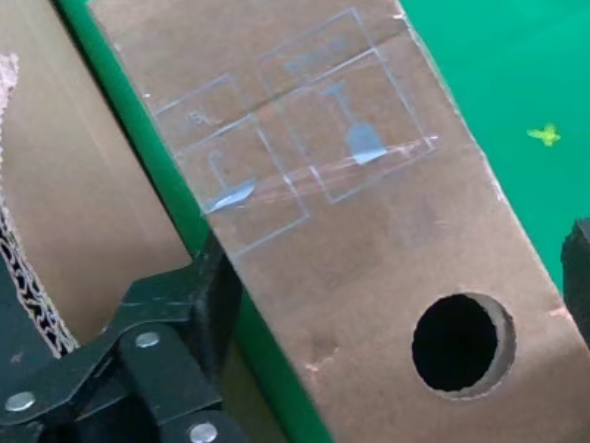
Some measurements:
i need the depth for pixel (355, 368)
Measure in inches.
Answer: about 4.9 inches
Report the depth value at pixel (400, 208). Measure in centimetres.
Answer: about 12.4 centimetres
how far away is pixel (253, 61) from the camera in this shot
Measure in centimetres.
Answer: about 12.5 centimetres
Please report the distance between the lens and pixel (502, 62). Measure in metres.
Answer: about 0.359 metres
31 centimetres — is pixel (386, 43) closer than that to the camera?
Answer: yes
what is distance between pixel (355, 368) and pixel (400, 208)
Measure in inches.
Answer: about 1.3 inches
